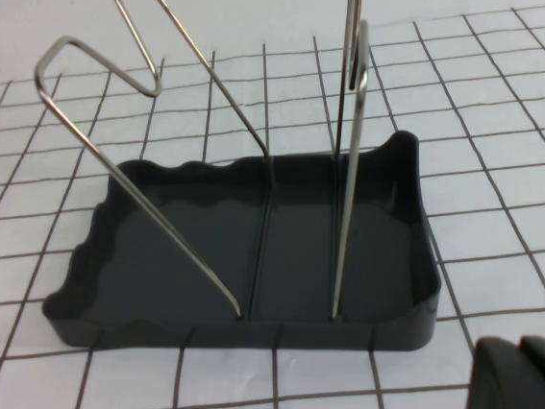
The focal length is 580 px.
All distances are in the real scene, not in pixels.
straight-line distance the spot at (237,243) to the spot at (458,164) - 6.7 inches
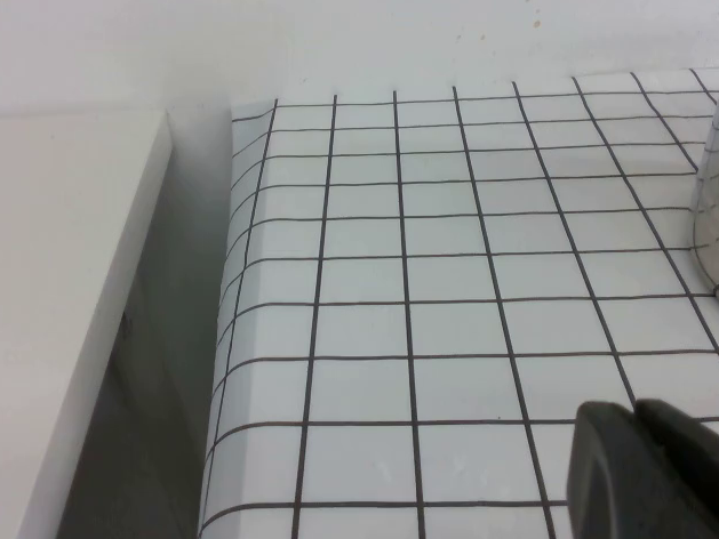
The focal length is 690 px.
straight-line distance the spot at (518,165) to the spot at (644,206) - 3.2 inches
